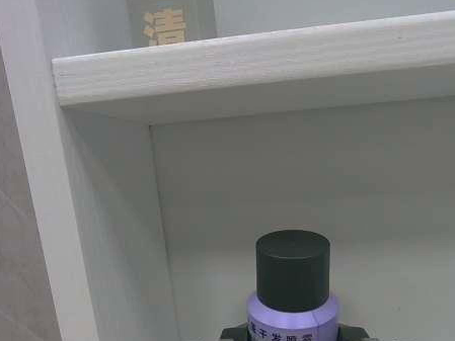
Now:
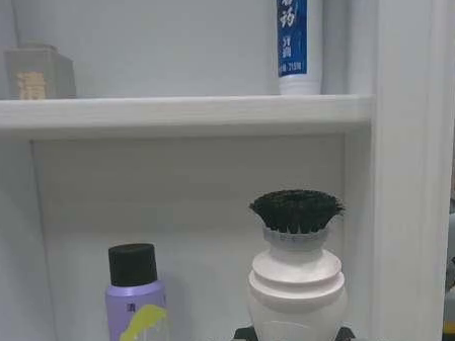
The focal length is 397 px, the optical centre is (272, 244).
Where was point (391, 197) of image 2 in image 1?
out of view
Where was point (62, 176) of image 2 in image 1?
[190, 172]
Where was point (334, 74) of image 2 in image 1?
out of view
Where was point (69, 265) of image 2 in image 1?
[200, 295]
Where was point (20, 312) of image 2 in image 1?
out of view
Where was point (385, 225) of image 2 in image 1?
out of view
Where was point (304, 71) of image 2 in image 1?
out of view
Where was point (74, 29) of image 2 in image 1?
out of view
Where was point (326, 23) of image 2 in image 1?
out of view
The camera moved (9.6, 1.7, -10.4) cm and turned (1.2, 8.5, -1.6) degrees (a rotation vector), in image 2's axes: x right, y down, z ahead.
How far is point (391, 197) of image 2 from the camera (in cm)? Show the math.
Same point in image 1: out of view, so can't triangulate
Depth by eye ≈ 24.6 cm
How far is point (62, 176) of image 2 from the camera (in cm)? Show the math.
Same point in image 1: (190, 172)
Lens distortion: small
Without the rotation = (190, 172) rotated by (-1.2, -8.5, 1.6) degrees = (129, 174)
Parallax in x = 129 - 62 = 67 px
Pixels from centre = 129 - 272 = -143 px
Depth = (focal length * move right - pixels from centre * move ahead) / parallax = (397 * 9.6 - (-143) * (-10.4)) / 67 = (3811.2 - 1487.2) / 67 = 2324 / 67 = 34.7 cm
